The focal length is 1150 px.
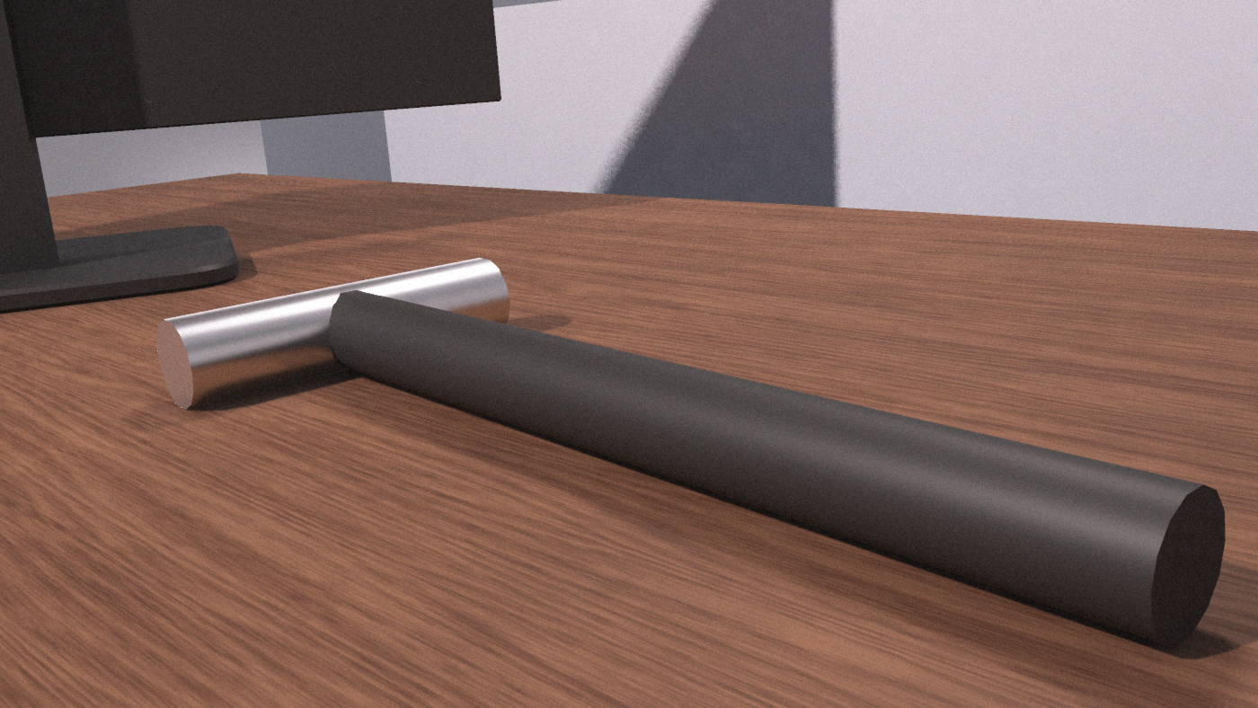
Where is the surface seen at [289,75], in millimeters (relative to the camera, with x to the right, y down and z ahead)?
(-175, -144, 595)

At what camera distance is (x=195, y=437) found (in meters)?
0.310

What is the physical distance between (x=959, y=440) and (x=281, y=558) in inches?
5.21

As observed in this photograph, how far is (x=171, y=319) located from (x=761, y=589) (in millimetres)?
210

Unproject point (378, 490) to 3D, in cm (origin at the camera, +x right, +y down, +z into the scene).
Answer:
(-5.7, 3.1, 26.3)

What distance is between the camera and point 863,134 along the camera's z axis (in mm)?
842

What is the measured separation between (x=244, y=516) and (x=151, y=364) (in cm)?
16.5

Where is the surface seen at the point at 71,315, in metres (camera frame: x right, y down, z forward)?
(-0.235, -0.016, 0.486)

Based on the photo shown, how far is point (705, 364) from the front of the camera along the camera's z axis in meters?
0.348

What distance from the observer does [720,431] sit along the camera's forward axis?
22.9 centimetres

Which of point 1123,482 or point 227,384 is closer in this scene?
point 1123,482

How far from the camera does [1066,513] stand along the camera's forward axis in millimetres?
176

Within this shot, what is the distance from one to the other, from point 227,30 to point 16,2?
9.5cm

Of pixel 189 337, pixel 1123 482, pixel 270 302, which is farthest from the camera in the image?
pixel 270 302

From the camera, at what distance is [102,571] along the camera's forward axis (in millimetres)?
228

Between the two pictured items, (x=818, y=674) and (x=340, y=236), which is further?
(x=340, y=236)

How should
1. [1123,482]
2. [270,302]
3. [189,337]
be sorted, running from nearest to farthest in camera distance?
[1123,482], [189,337], [270,302]

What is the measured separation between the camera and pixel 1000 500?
0.602 ft

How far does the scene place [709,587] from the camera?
0.205 meters

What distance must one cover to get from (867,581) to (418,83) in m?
0.481

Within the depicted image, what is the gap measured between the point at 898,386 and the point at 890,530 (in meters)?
0.119

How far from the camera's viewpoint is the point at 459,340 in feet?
0.991
